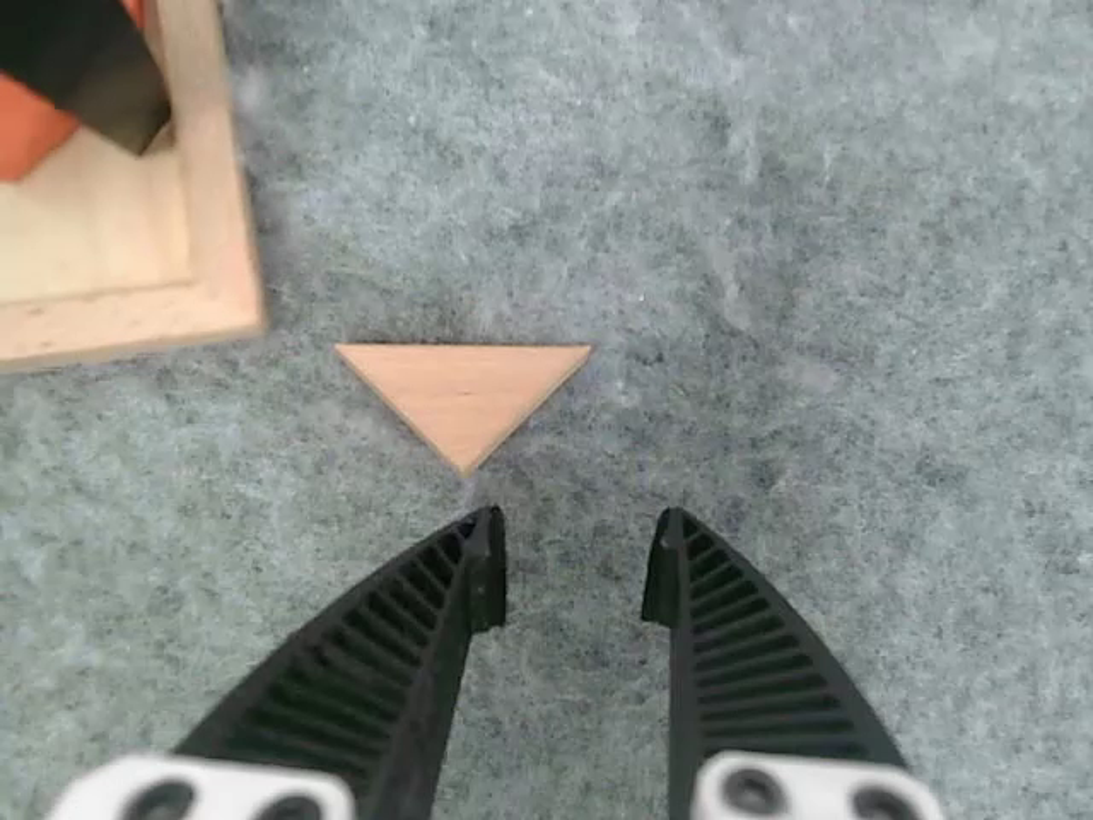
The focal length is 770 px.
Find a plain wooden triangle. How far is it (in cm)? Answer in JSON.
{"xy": [461, 392], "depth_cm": 14.6}
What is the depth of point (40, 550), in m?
0.138
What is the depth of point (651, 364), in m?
0.160
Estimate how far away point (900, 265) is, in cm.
17.2
